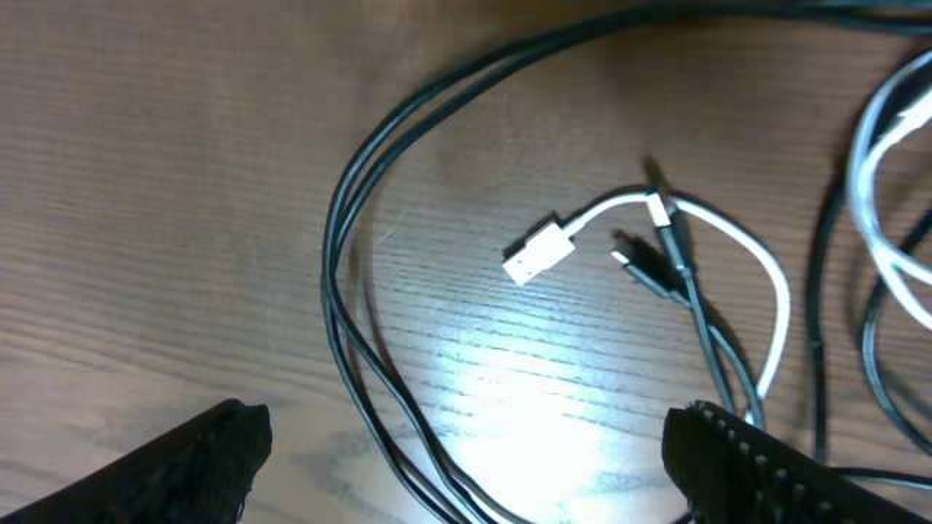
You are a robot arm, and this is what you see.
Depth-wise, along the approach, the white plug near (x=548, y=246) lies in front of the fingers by 0.098 metres.
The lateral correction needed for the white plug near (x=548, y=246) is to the right.
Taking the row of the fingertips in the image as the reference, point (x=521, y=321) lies above it.
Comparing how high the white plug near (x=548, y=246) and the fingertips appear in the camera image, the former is higher.
